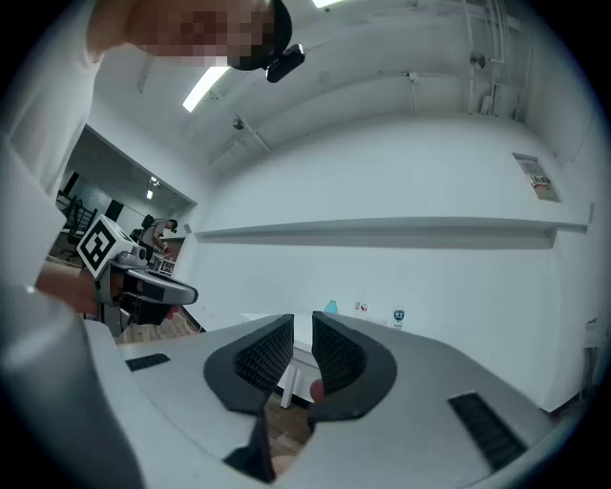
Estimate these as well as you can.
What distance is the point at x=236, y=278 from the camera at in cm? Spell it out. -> One hundred fifty centimetres.
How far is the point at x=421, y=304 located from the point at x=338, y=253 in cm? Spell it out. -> Sixty-eight centimetres.
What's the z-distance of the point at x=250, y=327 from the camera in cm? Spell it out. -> Eight centimetres.
